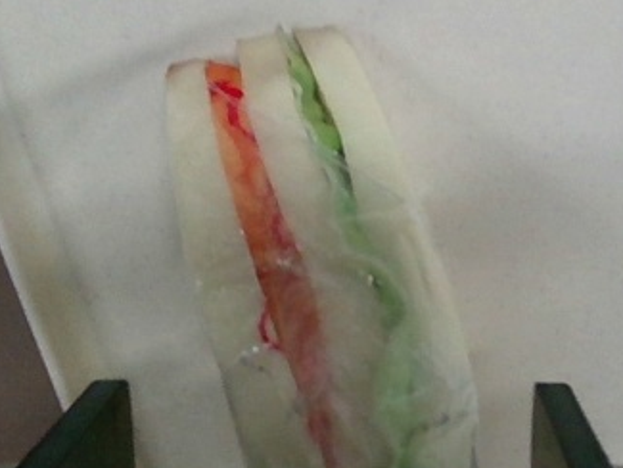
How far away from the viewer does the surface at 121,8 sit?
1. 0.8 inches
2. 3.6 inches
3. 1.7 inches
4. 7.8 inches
4
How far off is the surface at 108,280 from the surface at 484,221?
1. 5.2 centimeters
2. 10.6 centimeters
2
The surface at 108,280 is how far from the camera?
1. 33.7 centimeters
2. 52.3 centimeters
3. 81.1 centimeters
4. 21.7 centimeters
4
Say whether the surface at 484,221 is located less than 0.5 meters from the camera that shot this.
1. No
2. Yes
2
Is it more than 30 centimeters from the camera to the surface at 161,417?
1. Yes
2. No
2
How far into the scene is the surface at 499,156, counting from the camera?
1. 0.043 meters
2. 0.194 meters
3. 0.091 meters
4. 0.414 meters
2
